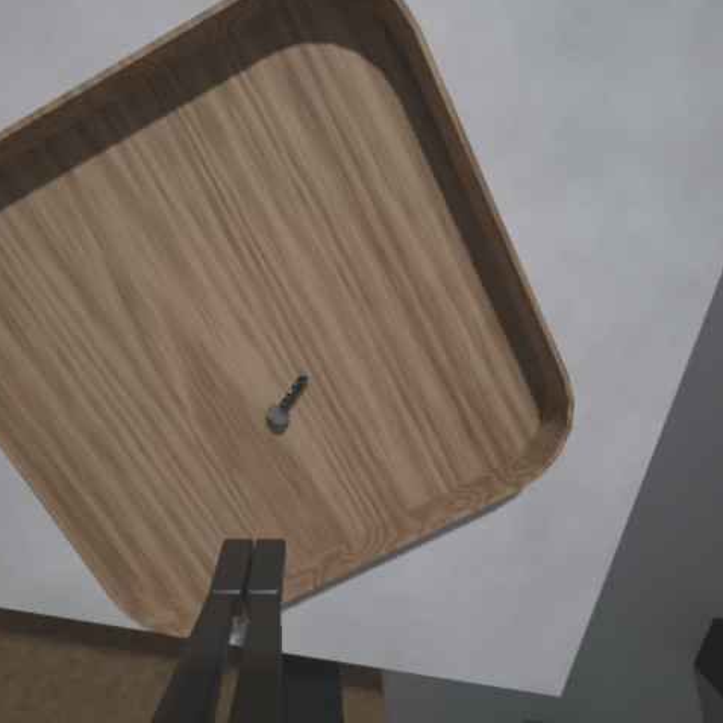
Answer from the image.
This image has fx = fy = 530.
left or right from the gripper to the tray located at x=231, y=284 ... left
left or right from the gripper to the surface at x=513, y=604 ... right
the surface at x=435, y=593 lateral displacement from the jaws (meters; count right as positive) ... 0.088
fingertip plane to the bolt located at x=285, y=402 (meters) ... 0.104
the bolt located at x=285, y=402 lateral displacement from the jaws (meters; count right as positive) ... 0.004
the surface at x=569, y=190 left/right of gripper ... right
